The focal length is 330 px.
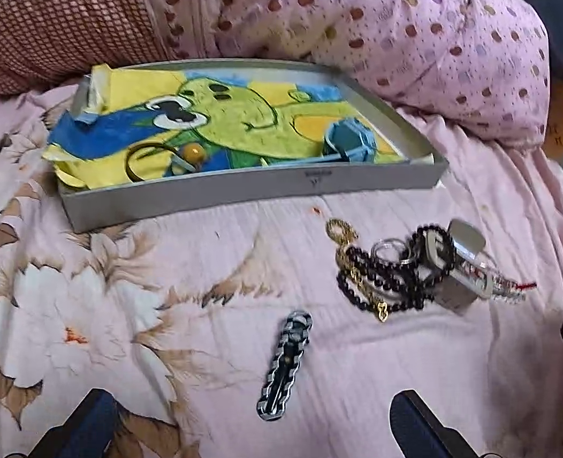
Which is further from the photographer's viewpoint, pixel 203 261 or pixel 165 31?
pixel 165 31

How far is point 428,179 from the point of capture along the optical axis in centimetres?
31.1

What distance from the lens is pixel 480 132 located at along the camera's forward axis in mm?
483

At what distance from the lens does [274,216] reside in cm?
23.5

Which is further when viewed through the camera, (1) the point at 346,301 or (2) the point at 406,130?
(2) the point at 406,130

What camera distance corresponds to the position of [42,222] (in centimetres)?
18.7

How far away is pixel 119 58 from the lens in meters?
0.38

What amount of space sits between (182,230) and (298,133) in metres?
0.18

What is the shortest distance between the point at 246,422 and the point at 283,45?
44.1 centimetres

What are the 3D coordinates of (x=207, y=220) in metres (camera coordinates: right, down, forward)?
(-0.050, -0.007, 0.220)

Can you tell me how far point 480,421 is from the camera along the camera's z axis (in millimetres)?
140

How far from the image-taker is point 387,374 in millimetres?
155

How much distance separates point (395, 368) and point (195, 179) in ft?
0.55

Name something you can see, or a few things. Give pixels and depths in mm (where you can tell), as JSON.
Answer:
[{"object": "shallow grey tray", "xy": [254, 188], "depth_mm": 235}, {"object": "black-and-silver chain bracelet", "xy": [286, 365]}, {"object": "blue watch", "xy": [348, 140], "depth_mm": 290}, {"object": "dotted quilt", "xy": [366, 17]}, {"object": "thin bangle", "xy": [144, 162]}]

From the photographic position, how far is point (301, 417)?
0.13 m

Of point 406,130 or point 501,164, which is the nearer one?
point 406,130

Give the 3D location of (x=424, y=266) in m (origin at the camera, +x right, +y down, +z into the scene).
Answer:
(0.096, 0.021, 0.206)

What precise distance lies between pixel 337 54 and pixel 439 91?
0.17 metres
